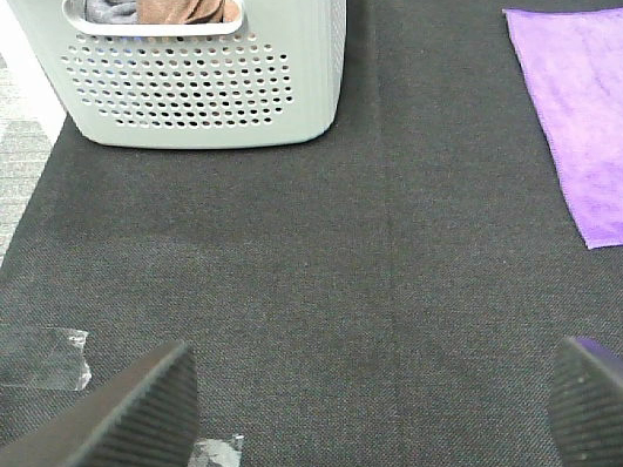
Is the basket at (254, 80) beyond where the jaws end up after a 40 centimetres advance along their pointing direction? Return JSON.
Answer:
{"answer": false}
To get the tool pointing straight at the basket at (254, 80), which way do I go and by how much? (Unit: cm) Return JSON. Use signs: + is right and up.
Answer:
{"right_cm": -7.6, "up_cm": 2.8}
